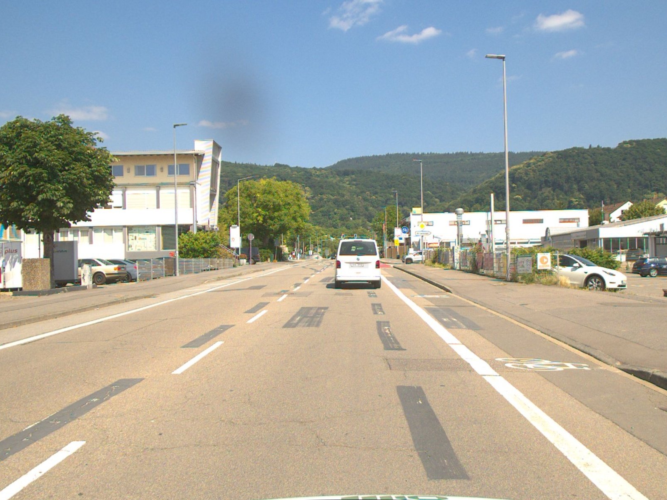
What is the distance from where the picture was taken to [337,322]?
47.0ft

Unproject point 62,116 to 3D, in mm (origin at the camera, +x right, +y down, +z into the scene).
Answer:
(-10870, -5119, 27445)

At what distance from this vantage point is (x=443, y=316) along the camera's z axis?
15.6 meters

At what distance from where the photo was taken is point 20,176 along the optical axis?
25.5 metres

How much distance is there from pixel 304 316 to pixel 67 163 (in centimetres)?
1522

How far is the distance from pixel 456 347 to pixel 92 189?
20890 mm

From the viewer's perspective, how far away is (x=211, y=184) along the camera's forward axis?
73.0 meters

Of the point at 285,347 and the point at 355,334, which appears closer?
the point at 285,347

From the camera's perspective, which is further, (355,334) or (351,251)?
(351,251)

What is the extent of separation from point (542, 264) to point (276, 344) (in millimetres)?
17375

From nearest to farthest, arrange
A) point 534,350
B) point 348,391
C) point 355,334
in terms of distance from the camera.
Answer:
point 348,391, point 534,350, point 355,334

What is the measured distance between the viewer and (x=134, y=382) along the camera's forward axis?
8.01 metres

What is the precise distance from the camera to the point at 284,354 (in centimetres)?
1005

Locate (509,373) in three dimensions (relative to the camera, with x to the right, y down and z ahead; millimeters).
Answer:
(2257, 1503, 8545)

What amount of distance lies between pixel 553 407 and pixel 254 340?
20.2ft

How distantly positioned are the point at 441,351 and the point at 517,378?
2.24 meters

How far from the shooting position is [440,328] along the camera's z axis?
1338 centimetres

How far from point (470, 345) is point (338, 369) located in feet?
10.5

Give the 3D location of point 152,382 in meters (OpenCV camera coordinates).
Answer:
(-2.14, 1.49, 8.05)

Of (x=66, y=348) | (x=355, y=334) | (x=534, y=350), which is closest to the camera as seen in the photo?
(x=534, y=350)

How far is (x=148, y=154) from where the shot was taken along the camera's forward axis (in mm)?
69786

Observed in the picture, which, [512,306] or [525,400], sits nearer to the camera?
[525,400]

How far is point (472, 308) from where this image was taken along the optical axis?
59.1ft
